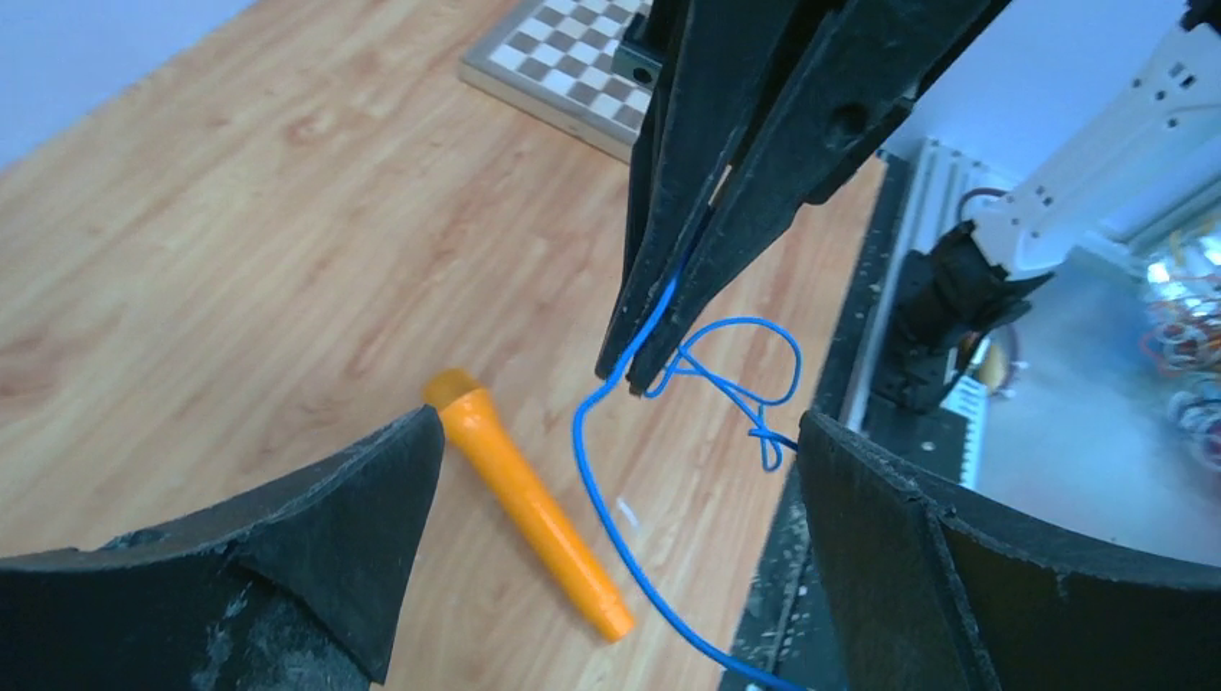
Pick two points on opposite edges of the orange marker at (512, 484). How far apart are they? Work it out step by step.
Physical size ≈ 23.1 cm
Endpoints: (440, 373), (615, 641)
Size in the image = √((615 − 440)² + (641 − 373)²) = 320 px
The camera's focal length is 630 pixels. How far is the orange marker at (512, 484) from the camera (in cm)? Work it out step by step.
Distance = focal length × physical size ÷ size in the image = 630 × 23.1 ÷ 320 = 45.5 cm
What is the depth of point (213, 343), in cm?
48.4
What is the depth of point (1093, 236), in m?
0.786
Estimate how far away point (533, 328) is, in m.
0.553
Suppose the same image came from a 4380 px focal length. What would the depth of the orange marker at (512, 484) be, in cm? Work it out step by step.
Distance = focal length × physical size ÷ size in the image = 4380 × 23.1 ÷ 320 = 316.2 cm
